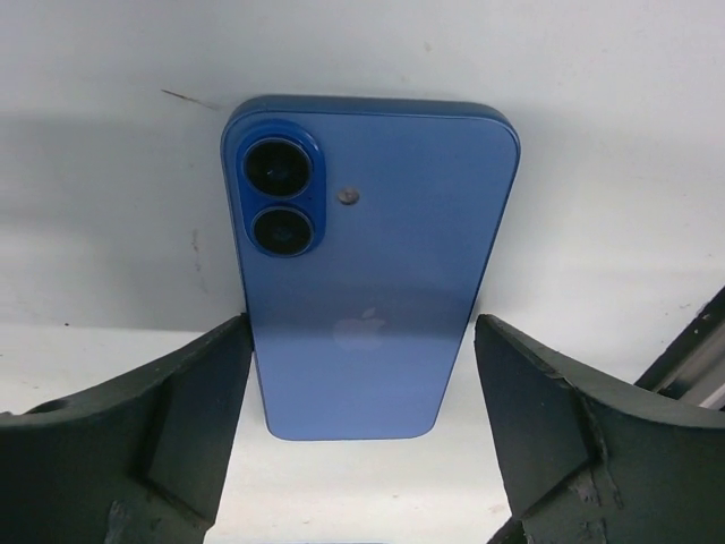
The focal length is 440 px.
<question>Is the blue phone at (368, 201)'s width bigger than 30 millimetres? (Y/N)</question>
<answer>Y</answer>
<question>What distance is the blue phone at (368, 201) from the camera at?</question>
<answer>about 11.3 centimetres</answer>
